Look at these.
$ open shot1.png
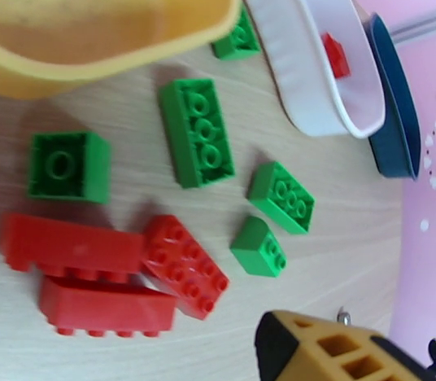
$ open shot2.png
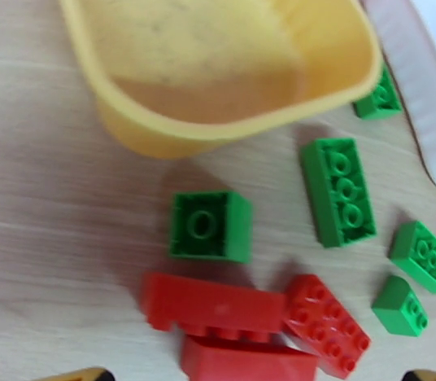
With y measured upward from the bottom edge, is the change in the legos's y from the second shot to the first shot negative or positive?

positive

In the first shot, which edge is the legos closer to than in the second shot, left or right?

left

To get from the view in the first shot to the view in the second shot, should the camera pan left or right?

left

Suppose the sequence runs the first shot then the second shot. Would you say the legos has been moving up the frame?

no

